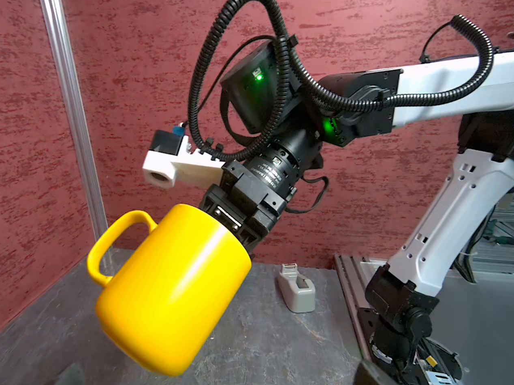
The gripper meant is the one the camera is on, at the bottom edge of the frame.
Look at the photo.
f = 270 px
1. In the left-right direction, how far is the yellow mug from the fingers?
left 34 mm
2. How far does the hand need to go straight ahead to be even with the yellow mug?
about 68 mm
